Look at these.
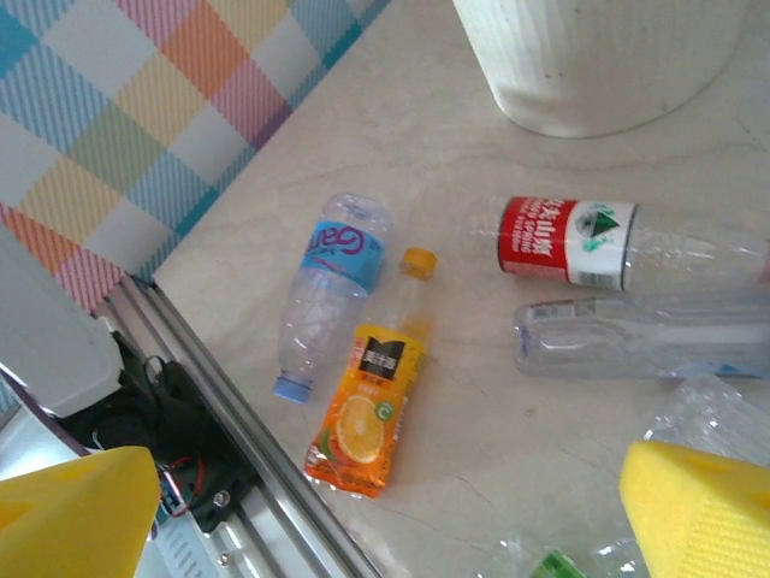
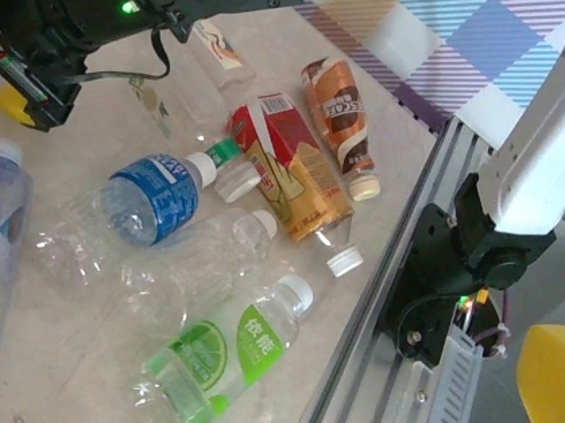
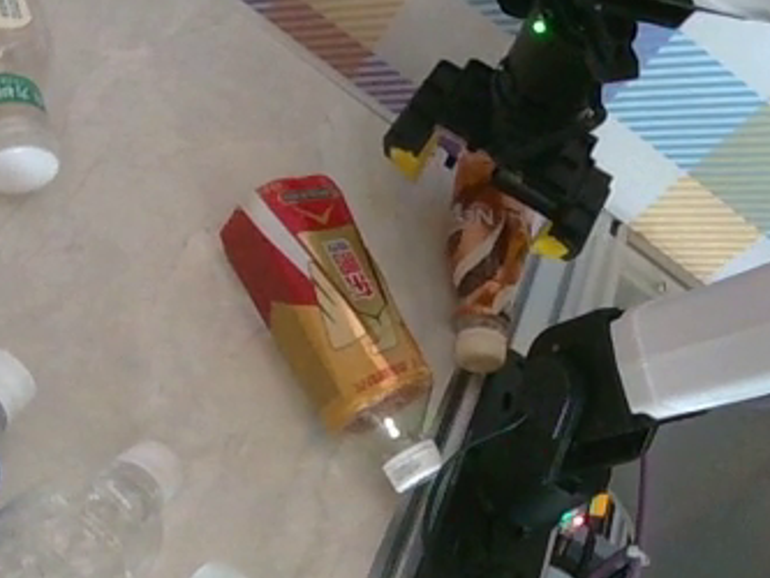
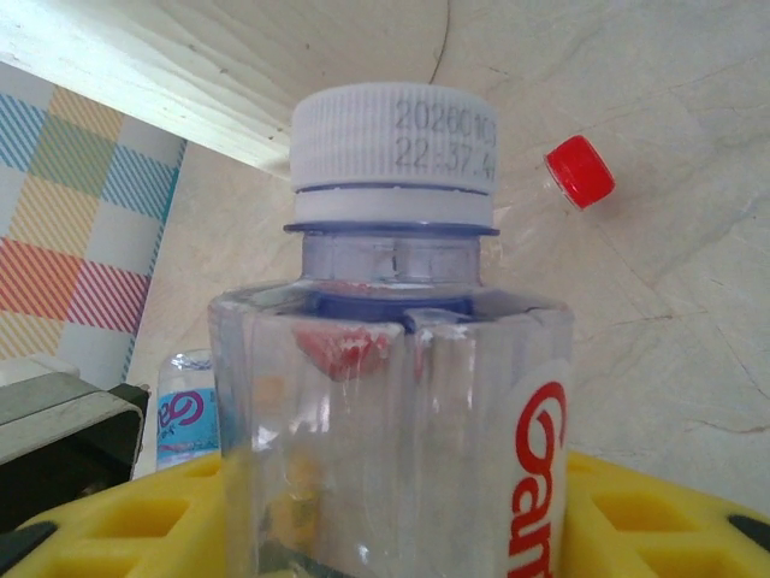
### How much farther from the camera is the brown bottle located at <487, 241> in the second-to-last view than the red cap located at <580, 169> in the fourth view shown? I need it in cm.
37.0 cm

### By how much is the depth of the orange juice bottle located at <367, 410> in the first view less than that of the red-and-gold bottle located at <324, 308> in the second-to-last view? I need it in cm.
12.9 cm

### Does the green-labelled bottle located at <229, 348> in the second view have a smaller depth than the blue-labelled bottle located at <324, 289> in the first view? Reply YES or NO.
YES

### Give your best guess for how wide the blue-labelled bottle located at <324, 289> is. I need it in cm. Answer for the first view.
6.8 cm

